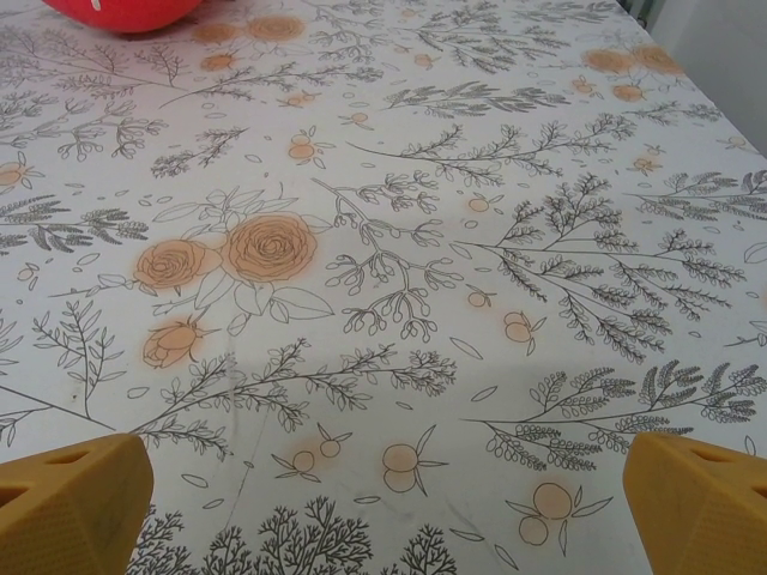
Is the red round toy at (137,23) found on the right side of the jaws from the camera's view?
No.
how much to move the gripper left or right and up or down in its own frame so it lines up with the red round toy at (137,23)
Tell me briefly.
Go 152 mm left and 90 mm up.
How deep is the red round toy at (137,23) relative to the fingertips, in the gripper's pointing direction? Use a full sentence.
The red round toy at (137,23) lies ahead of the gripper tips, along the gripper axis, by 258 mm.
